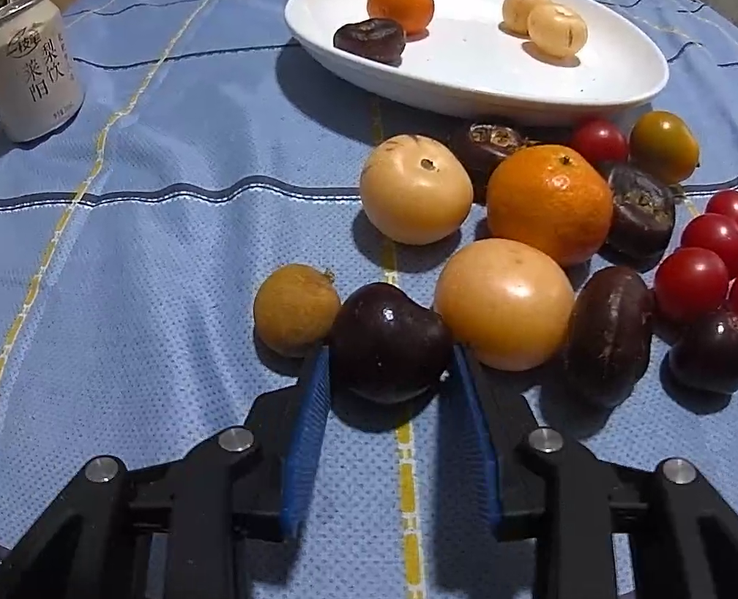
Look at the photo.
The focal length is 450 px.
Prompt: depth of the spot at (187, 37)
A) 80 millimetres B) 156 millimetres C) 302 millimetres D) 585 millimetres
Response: C)

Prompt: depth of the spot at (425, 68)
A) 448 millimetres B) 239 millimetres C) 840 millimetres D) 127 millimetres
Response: B)

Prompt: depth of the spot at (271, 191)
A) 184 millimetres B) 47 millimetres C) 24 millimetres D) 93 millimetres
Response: A)

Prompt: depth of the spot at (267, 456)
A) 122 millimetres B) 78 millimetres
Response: B)

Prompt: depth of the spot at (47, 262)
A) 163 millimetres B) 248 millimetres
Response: A)

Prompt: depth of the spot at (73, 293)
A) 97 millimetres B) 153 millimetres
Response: B)

